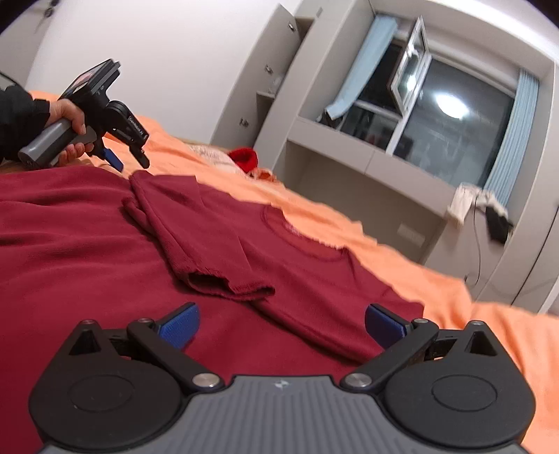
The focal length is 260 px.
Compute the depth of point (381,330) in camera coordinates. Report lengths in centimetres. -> Depth: 11 cm.
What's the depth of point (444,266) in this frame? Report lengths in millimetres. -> That's 1453 mm.
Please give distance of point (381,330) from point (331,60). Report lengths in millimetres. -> Straight line: 2302 mm.
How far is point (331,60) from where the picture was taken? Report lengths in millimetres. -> The depth is 1762 mm.
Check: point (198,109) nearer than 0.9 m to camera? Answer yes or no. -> no
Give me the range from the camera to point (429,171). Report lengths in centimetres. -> That's 214 cm.
